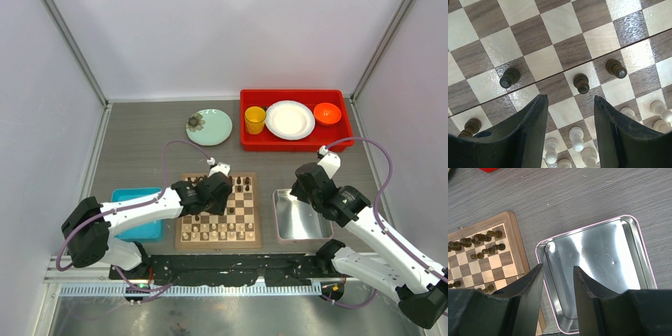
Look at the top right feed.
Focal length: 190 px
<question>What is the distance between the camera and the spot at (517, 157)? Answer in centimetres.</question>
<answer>Approx. 7.0 cm</answer>
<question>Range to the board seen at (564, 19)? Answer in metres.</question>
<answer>Approx. 0.171 m</answer>
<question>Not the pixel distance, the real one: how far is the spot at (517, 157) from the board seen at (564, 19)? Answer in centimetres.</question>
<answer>Approx. 13.5 cm</answer>
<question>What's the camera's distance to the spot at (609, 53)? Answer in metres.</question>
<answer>Approx. 0.182 m</answer>
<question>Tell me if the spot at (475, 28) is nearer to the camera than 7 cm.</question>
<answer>Nope</answer>
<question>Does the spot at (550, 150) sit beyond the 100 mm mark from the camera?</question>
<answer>Yep</answer>
